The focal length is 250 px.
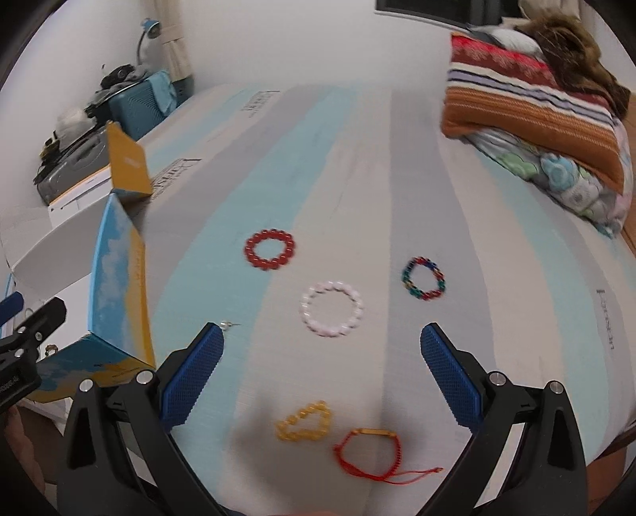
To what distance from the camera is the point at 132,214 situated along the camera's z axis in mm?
402

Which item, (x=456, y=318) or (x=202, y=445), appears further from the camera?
(x=456, y=318)

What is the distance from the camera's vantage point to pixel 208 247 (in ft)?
1.12

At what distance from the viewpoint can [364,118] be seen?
2.303 feet

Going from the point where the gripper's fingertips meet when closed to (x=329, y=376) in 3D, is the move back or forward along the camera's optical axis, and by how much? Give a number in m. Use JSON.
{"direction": "forward", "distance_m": 0.103}

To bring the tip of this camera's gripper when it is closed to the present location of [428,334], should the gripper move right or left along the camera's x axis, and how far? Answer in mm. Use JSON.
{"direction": "right", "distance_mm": 47}

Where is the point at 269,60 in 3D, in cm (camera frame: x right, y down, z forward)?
(-26.4, -95.3, 86.4)

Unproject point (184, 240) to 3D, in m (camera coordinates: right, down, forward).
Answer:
(-0.227, -0.030, 0.351)

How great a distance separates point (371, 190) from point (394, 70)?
840 millimetres

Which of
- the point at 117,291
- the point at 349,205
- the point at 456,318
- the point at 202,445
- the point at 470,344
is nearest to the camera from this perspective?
the point at 202,445

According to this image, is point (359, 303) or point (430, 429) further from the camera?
point (359, 303)

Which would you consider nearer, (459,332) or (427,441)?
(427,441)

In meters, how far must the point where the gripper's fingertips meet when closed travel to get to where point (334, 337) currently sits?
0.14

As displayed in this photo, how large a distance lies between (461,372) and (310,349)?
0.654 feet

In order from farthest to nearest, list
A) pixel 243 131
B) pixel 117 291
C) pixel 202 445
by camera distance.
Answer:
pixel 243 131 > pixel 117 291 > pixel 202 445

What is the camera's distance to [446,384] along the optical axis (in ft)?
0.26

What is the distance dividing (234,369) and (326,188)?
0.34m

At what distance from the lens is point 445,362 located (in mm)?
84

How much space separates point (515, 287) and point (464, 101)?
1.959 feet

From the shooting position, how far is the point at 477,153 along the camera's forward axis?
61.6 centimetres

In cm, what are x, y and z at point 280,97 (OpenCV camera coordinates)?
(-18.3, -66.8, 83.8)

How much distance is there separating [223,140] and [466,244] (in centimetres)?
68.6

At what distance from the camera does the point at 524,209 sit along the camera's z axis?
0.44 metres

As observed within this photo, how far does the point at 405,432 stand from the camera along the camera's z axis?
191 mm

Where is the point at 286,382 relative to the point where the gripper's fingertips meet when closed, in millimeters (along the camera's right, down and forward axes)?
(-41, 90, 99)

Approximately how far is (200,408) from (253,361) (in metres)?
0.08

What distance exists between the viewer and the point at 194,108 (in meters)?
0.82
